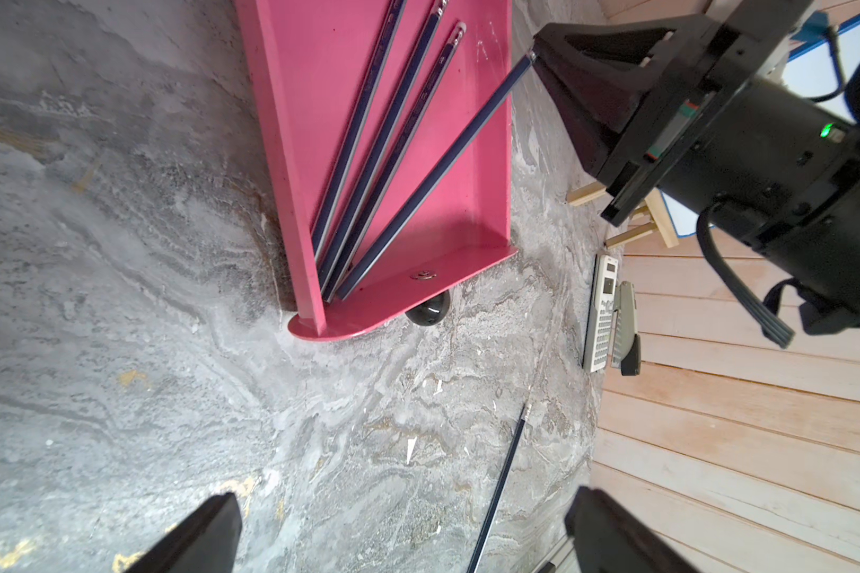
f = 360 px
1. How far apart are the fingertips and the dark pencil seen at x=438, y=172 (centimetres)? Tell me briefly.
The dark pencil seen at x=438, y=172 is 15.2 centimeters away.
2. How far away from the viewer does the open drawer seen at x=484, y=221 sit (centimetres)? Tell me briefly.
Depth: 26.4 centimeters.
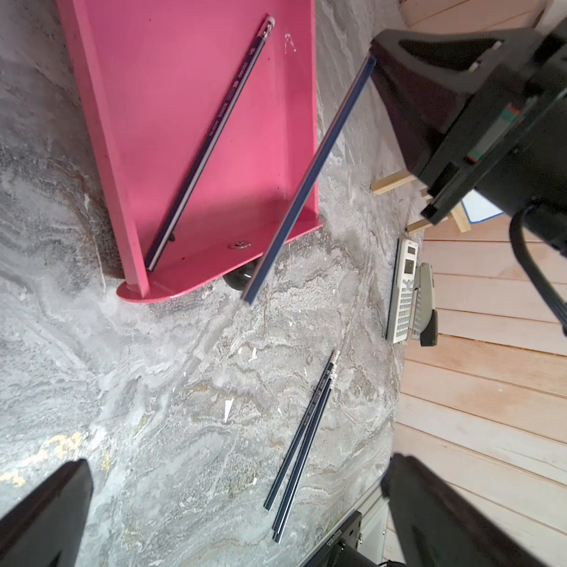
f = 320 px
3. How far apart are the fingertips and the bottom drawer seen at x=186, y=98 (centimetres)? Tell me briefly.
The bottom drawer seen at x=186, y=98 is 18.5 centimeters away.
